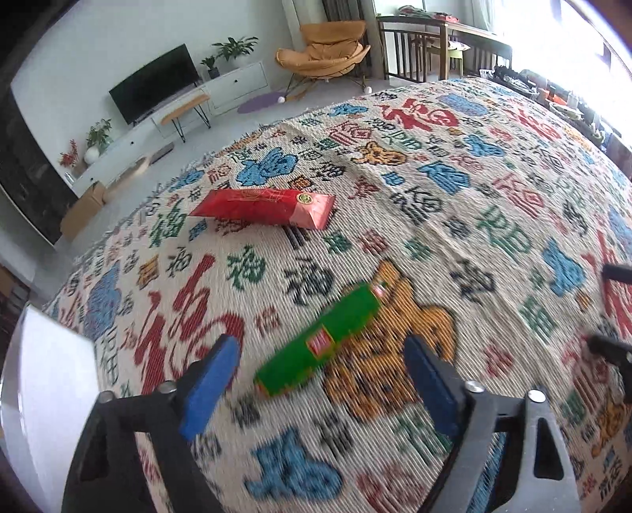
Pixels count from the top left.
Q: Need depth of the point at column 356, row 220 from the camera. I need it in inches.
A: 7.7 in
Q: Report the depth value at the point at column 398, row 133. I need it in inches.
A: 10.2 in
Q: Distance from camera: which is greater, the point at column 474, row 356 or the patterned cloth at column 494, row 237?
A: the patterned cloth at column 494, row 237
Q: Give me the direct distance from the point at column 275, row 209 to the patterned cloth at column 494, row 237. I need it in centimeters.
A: 18.4 cm
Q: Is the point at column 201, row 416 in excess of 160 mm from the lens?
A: no
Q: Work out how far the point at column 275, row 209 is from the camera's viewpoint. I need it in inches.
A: 7.5 in
